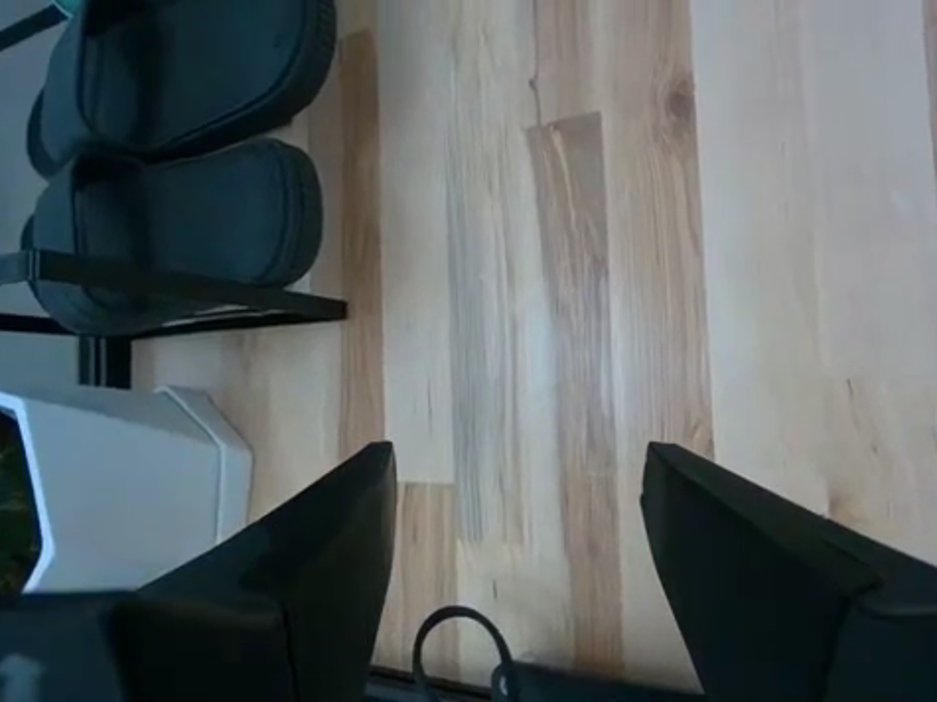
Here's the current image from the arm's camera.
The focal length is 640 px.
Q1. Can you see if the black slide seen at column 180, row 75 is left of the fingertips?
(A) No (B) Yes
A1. (B)

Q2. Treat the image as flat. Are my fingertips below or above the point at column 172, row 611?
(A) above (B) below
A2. (A)

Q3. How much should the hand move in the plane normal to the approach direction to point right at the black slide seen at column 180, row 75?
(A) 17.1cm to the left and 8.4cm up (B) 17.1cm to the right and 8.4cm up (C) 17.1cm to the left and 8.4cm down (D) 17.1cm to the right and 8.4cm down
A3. (A)

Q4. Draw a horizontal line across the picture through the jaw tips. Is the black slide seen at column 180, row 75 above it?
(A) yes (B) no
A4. (A)

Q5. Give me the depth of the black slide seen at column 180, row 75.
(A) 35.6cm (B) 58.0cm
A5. (A)

